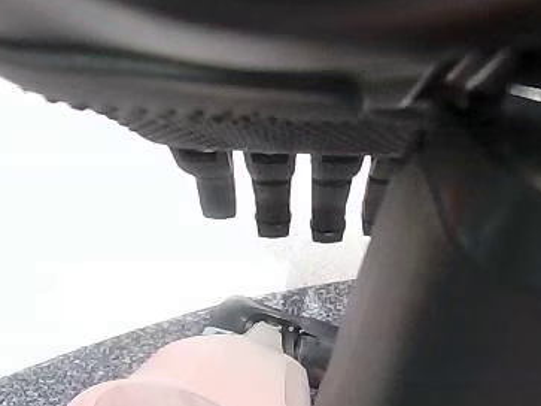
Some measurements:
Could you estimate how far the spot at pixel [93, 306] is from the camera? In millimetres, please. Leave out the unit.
497

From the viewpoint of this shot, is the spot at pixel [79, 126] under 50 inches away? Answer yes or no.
Yes

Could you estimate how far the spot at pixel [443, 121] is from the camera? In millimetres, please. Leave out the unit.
62

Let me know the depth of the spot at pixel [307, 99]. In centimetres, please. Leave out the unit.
6.4

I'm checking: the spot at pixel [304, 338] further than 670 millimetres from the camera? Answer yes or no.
No

